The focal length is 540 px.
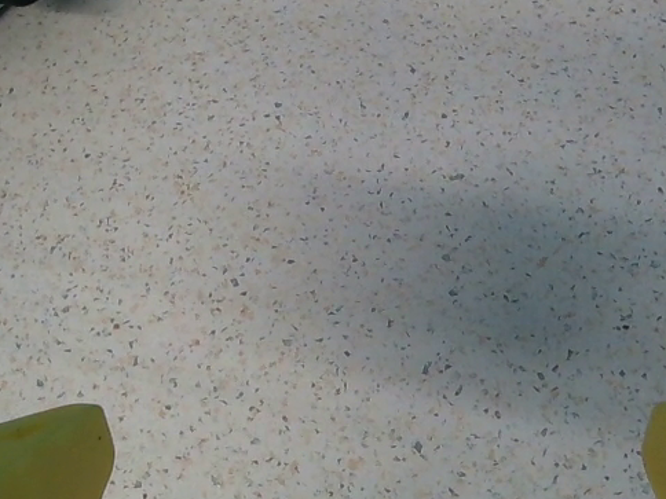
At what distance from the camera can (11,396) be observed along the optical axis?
0.253 metres

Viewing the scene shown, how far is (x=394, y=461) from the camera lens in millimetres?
217

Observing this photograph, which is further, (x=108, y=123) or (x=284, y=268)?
(x=108, y=123)

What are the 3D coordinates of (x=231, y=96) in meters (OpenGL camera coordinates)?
(-0.057, 0.087, -0.308)

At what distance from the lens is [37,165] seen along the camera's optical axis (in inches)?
12.12

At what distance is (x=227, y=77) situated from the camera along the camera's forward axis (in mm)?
314

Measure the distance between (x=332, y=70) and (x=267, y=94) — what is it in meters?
0.039

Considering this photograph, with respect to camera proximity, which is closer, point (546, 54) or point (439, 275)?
point (439, 275)

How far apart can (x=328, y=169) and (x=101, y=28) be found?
191 mm

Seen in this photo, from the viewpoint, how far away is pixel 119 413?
9.54 inches

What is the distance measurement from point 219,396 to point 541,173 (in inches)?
7.21

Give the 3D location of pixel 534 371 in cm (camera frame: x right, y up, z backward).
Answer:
(8.5, -5.1, -22.2)

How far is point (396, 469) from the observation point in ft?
0.706

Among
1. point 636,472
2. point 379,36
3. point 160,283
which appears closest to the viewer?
point 636,472

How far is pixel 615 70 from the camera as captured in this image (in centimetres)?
27.7

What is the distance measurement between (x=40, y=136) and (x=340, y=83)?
17.5 centimetres

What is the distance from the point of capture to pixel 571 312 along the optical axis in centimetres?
22.9

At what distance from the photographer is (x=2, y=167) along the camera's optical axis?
311mm

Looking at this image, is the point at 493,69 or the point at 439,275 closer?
the point at 439,275

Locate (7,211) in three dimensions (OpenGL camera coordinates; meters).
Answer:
(-0.174, 0.021, -0.298)

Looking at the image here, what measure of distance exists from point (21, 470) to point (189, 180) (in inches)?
8.83

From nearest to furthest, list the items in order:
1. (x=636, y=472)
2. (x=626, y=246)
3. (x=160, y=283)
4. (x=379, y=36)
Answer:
(x=636, y=472) < (x=626, y=246) < (x=160, y=283) < (x=379, y=36)

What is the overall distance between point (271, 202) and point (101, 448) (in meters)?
0.188
